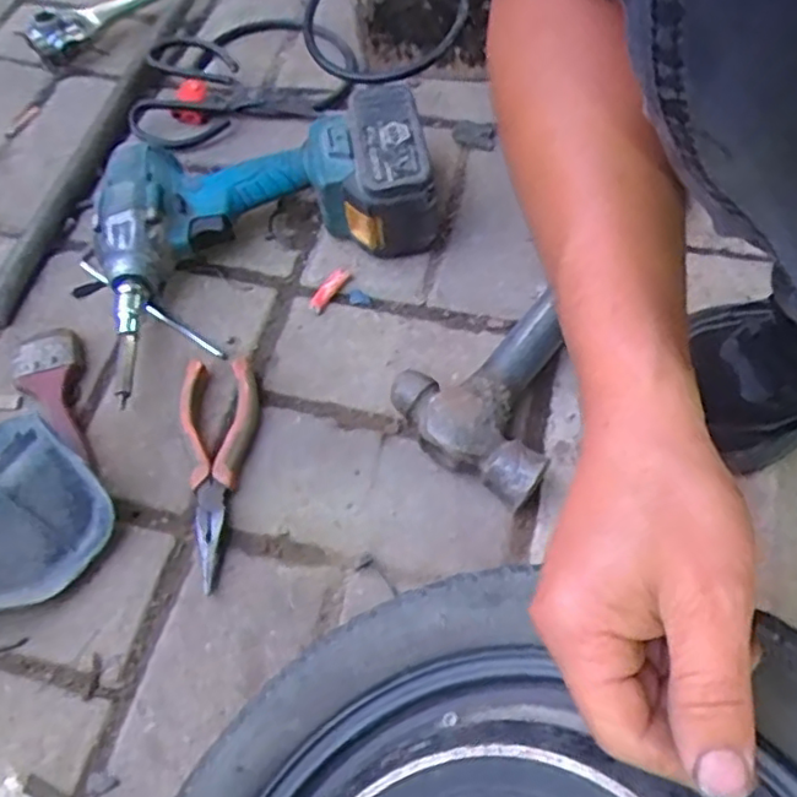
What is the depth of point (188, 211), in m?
0.505
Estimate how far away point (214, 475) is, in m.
0.469
